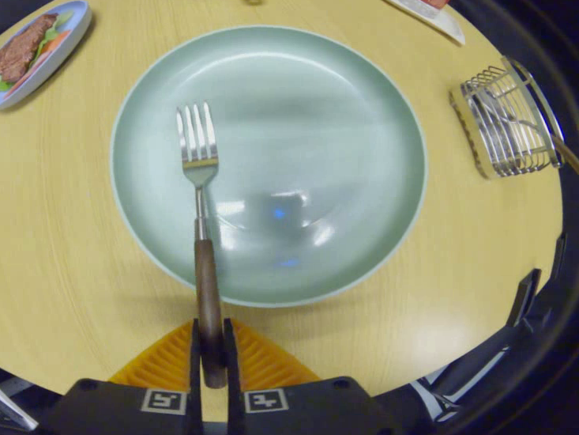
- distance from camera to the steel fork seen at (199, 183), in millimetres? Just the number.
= 148
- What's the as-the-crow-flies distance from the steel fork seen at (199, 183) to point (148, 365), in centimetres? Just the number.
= 12.1
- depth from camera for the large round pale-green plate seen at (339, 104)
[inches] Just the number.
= 6.5
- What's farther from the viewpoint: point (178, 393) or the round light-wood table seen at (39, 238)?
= round light-wood table seen at (39, 238)
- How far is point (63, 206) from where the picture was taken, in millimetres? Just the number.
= 142
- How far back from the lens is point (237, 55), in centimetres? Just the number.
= 15.0
